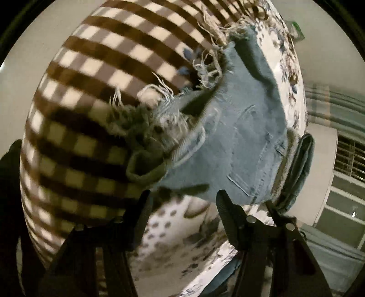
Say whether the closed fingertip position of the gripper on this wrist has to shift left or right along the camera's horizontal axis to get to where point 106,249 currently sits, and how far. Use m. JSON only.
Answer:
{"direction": "left", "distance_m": 0.040}

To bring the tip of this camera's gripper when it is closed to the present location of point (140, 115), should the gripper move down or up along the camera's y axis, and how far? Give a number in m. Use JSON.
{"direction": "up", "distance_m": 0.075}

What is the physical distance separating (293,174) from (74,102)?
0.653 meters

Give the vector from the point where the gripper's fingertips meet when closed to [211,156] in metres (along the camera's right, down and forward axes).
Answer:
(0.037, -0.033, 0.054)

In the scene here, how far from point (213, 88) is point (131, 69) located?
3.93 inches

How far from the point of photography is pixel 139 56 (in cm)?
11.7

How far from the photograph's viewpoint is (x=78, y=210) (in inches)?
4.87

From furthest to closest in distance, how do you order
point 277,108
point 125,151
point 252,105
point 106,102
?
point 277,108
point 252,105
point 125,151
point 106,102

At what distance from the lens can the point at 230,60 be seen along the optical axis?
16.4 centimetres

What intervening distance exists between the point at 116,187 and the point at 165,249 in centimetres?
17.6

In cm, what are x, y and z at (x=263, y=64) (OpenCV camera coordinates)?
(14.1, -16.0, 18.1)

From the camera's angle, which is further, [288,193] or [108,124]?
[288,193]

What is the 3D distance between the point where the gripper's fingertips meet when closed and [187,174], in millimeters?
45

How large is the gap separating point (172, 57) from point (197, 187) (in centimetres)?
17.3

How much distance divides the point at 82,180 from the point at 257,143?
12.08 inches

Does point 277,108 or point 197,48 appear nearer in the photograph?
point 197,48

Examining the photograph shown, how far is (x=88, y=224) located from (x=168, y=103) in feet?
0.593

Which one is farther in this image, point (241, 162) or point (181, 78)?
point (241, 162)

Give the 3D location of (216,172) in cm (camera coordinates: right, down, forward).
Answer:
(4.8, 2.5, 20.0)

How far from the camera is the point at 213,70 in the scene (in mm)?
163

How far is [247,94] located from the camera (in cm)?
19.8

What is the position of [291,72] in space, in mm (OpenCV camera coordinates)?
(461, -351, 388)

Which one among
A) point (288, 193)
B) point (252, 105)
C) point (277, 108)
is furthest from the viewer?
point (288, 193)

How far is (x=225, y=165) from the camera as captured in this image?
8.18 inches

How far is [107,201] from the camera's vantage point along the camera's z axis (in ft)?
0.475

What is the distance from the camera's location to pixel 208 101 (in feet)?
0.504

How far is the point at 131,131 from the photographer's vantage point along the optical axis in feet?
0.441
